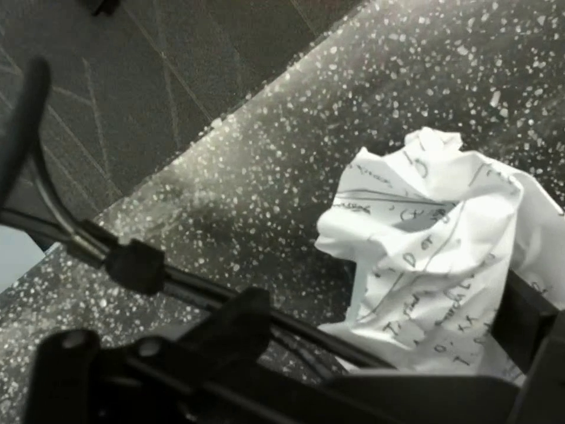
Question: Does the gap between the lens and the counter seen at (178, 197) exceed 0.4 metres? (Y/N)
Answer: N

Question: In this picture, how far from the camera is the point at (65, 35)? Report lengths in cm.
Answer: 100.3 centimetres

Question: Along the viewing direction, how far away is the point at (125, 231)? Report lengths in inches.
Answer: 7.5 inches

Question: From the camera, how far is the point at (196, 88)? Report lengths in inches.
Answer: 39.5 inches

